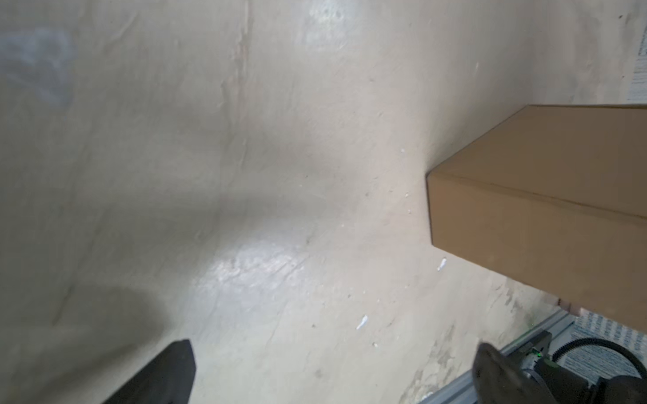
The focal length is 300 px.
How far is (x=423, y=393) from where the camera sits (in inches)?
9.42

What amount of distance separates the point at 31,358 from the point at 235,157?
8.0 centimetres

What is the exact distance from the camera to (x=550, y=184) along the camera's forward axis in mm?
146

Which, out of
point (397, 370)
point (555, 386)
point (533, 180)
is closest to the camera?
point (533, 180)

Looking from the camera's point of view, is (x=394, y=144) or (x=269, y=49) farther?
(x=394, y=144)

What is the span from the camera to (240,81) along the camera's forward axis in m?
0.108

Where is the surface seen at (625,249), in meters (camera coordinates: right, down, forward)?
(0.126, 0.019, 0.121)

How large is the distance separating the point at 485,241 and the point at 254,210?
0.131m

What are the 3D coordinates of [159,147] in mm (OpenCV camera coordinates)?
(-53, -17, 97)

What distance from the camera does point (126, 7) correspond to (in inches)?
3.36

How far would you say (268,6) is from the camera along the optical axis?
10.8cm

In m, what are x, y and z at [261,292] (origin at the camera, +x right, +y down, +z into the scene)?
(-0.027, 0.036, 0.131)

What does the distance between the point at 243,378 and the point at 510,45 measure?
0.897 ft

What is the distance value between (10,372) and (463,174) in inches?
7.86

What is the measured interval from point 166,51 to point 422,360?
0.241 metres

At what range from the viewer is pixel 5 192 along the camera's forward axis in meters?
0.079

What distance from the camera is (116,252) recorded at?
96 mm

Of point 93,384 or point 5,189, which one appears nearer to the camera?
point 5,189

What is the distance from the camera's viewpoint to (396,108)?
0.159 m

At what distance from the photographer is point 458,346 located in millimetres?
264

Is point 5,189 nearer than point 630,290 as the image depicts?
Yes

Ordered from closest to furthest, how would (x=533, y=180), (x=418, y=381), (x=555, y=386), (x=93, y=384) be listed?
(x=93, y=384) < (x=533, y=180) < (x=418, y=381) < (x=555, y=386)
